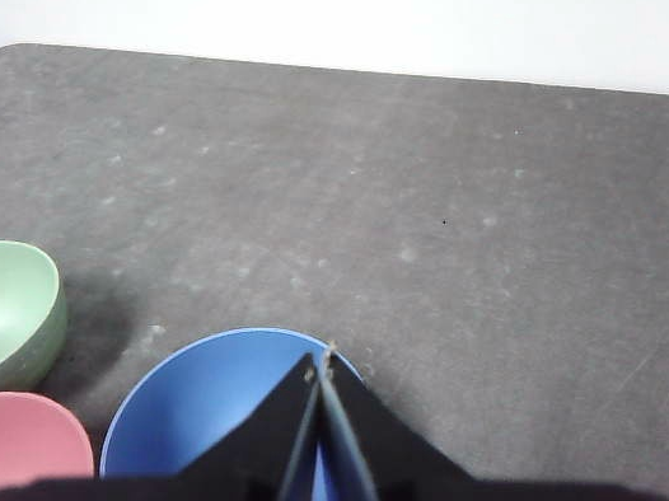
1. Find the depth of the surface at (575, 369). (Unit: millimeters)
The depth is 407 millimeters.
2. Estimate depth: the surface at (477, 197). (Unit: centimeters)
Roughly 55.7 centimeters.
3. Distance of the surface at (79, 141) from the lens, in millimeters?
I'd say 687 millimeters.
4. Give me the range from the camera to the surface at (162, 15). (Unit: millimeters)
829 millimeters or so.
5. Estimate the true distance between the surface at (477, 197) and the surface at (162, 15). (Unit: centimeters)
I get 55.3 centimeters.
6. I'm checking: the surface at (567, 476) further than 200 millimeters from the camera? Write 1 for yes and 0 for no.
1
